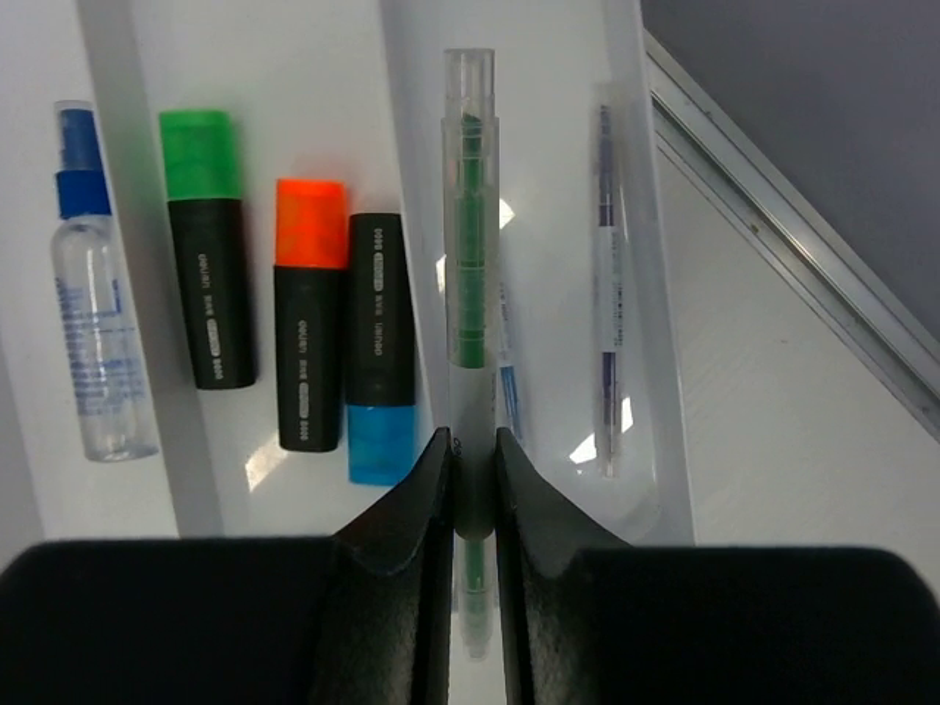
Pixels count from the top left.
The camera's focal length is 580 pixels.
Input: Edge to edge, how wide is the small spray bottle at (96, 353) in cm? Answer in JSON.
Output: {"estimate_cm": 2.4}
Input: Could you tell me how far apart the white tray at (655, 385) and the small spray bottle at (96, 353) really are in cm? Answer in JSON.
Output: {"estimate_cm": 21.2}
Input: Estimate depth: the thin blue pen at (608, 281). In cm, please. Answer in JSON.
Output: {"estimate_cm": 22.6}
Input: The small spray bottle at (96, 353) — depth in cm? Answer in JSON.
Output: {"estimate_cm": 21.4}
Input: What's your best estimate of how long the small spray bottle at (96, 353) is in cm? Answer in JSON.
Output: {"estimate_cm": 13.1}
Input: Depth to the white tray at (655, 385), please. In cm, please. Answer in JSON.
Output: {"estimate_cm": 22.2}
